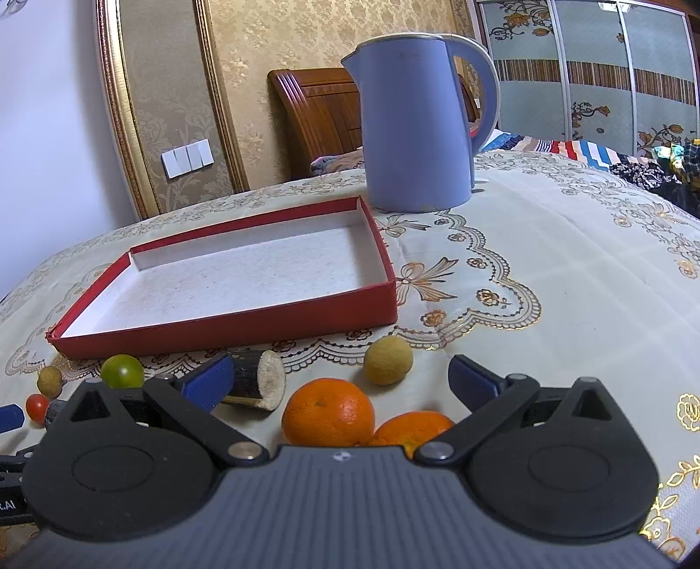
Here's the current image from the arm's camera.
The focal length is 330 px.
I'm trying to figure out which is smaller in real life, the tall lavender kettle or the yellow-brown round fruit @ (390, 356). Which is it?
the yellow-brown round fruit

In terms of the image's left and right, which way does the orange @ (329, 412) go to reach the green tomato @ (122, 370)?
left

Relative to the orange @ (329, 412), where is the tall lavender kettle @ (419, 145) along the camera's left/right, up/down and forward/back axes? Answer in inches.
right by 4.0 in, up by 8.7 in, forward by 9.4 in

Tell me: is the tall lavender kettle closer to or farther from the camera than the yellow-brown round fruit @ (390, 356)?
farther

Which way must the yellow-brown round fruit @ (390, 356) move to reach the green tomato @ (122, 370), left or right?
left

Direction in the image for moving the tall lavender kettle to the yellow-brown round fruit @ (390, 356)? Answer up or down.
down

